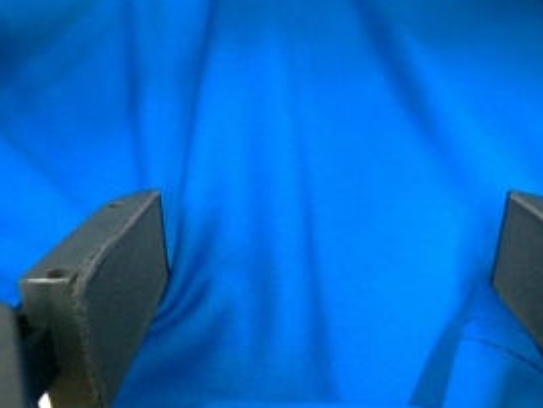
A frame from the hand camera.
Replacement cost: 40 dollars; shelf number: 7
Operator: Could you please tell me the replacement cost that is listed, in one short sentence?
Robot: The replacement cost is 40 dollars.
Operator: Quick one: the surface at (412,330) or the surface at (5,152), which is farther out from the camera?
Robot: The surface at (5,152).
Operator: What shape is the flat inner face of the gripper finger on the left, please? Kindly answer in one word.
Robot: Rectangular
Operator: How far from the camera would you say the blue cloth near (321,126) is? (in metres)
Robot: 0.123 m.
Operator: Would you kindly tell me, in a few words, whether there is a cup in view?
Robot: No, there isn't.
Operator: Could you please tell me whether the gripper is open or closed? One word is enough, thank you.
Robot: Open
